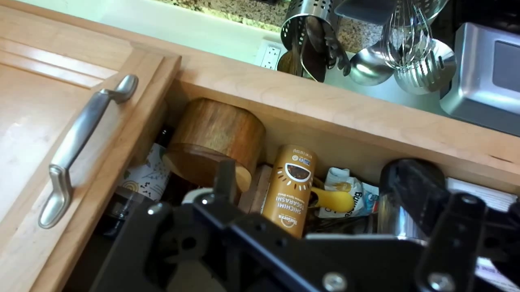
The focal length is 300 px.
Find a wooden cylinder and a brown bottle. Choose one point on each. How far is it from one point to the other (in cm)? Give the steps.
Wooden cylinder: pixel (221, 131), depth: about 28.2 cm
Brown bottle: pixel (284, 211), depth: about 30.4 cm
Gap in the image plane: about 10.2 cm
Depth gap = 30.4 - 28.2 = 2.2 cm
Distance = sqrt(gap in the image plane^2 + depth gap^2) = sqrt(10.2^2 + 2.2^2) = 10.4 cm
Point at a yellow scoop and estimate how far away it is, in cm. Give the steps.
Location: (336, 200)
Edge pixels: (318, 198), (353, 203)
Size in the image = sqrt((353 - 318)^2 + (203 - 198)^2) = 35 px
Real size: about 4.5 cm
Depth = focal length * real size / size in the image = 300 * 4.5 / 35 = 38.6 cm
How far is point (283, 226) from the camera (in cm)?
29.9
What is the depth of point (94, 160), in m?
0.215
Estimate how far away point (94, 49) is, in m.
0.261
